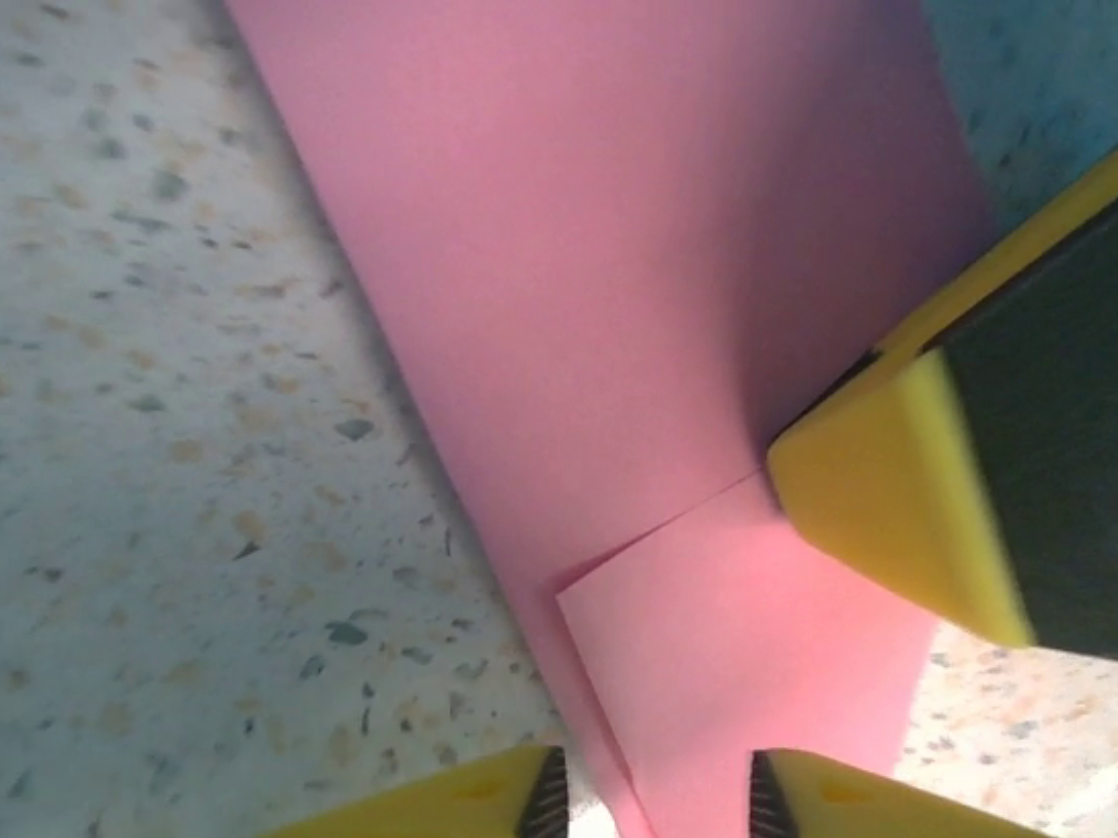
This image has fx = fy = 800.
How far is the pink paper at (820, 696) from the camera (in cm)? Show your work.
True size ~ 5.2 cm
Edges: (636, 790), (927, 642)
Size in pixels = sqrt((927 - 636)**2 + (790 - 642)**2) = 326 px
Depth = focal length * true size / size in pixels = 800 * 5.2 / 326 = 12.8 cm
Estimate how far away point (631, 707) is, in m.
0.116
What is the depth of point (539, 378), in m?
0.109
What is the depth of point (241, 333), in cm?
9.7
